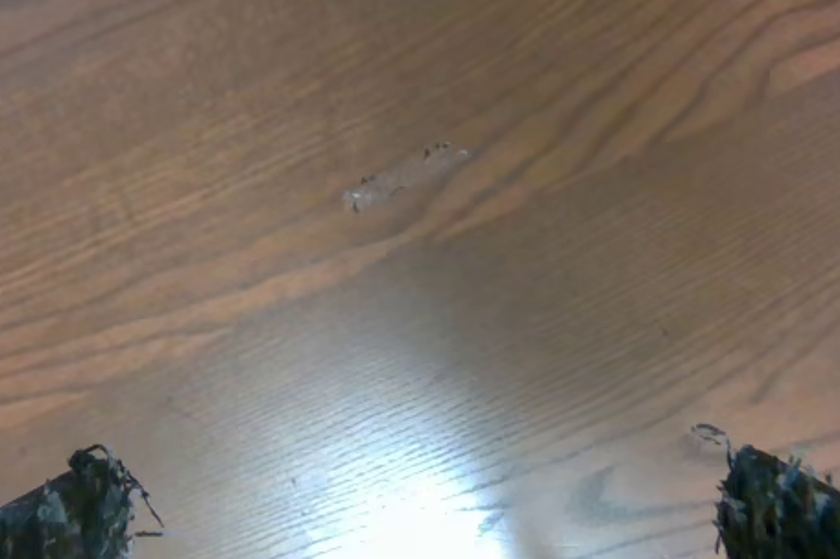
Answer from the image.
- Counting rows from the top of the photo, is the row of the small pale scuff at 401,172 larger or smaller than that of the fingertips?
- smaller
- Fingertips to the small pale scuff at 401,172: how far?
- 297mm
